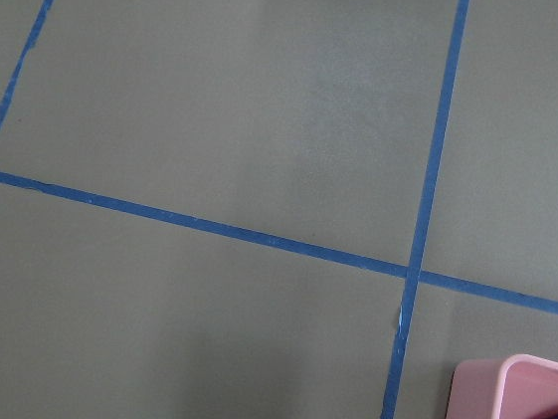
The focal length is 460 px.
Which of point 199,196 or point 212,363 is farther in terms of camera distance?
point 199,196

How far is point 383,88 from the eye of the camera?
42.5 centimetres

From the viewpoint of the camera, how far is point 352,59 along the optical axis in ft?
1.42

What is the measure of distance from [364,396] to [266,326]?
95 millimetres

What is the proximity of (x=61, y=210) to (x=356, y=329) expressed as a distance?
0.906 ft

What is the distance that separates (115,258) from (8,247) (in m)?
0.10

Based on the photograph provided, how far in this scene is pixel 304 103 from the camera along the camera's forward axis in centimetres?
42.3

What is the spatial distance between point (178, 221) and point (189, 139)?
76 mm

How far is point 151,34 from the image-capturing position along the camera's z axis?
446 mm

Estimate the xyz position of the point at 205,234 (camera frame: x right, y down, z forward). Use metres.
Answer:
(-0.064, 0.022, 0.397)

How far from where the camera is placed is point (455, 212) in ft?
1.30

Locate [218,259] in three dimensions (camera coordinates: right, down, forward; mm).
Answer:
(-52, 43, 391)

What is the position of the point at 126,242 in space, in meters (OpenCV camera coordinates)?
(-0.132, 0.029, 0.397)

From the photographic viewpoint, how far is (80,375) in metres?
0.37

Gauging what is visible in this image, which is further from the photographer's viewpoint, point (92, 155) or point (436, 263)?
point (92, 155)

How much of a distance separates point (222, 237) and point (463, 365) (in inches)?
8.50

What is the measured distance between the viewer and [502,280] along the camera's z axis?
38.1 centimetres

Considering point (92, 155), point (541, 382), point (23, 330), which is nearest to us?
point (541, 382)

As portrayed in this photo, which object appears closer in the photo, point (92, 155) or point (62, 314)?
point (62, 314)

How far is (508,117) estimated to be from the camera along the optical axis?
415 mm

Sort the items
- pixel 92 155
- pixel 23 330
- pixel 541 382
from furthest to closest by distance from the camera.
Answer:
pixel 92 155, pixel 23 330, pixel 541 382

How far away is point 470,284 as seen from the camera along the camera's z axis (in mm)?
380
